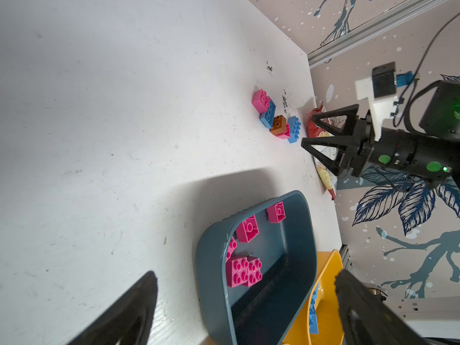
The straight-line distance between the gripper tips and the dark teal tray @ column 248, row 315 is 24.9 centimetres.
